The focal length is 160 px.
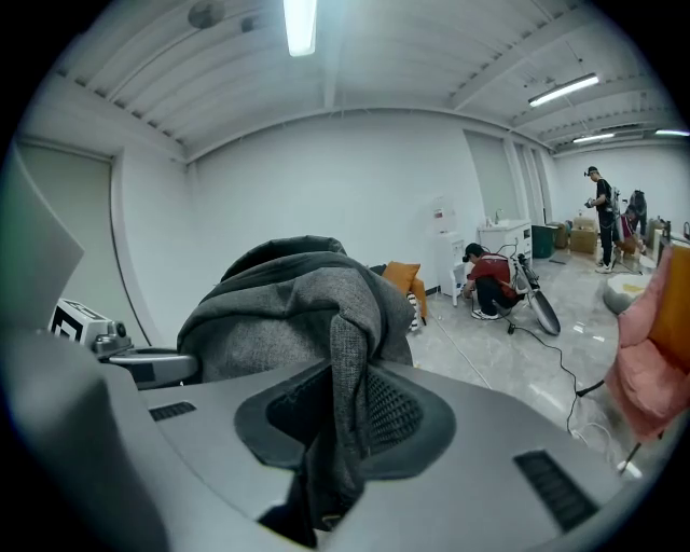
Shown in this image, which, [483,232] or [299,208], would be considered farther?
[483,232]

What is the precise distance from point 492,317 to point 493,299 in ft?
0.829

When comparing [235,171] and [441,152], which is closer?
[235,171]

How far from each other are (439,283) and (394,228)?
1.272 m

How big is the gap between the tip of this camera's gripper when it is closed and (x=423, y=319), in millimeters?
2243

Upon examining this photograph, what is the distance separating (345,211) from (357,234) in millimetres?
364

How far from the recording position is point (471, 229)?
258.2 cm

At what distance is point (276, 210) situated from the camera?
6.793 feet

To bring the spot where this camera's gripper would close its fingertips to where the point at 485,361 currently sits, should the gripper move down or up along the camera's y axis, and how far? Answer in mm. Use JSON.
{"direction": "down", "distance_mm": 719}

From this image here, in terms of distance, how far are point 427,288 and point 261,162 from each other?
3279mm

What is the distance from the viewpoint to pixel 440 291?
8.790ft

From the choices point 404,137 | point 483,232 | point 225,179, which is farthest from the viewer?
point 483,232

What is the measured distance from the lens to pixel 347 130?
6.491ft

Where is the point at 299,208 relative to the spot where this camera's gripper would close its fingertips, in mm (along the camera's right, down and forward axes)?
(-644, -1007, 2009)

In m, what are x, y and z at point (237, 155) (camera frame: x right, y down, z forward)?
(-1.586, -1.783, 1.804)

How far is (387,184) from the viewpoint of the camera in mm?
2226

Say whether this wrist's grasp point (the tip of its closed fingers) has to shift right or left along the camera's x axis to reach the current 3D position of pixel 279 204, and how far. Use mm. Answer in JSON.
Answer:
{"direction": "left", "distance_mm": 912}

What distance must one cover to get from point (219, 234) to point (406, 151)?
3.140 metres

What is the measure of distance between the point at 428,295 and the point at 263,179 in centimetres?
317.8

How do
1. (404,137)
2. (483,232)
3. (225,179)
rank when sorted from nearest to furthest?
1. (225,179)
2. (404,137)
3. (483,232)

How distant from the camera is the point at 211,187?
5.987 ft

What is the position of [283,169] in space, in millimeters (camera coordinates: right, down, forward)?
(-887, -1512, 1969)

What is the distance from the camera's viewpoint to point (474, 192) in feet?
8.070

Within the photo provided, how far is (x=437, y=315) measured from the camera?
6.800 feet

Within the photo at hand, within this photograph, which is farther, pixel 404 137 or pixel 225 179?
pixel 404 137

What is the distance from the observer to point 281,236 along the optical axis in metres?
2.151

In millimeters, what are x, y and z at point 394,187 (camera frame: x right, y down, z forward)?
(721, -1373, 2244)
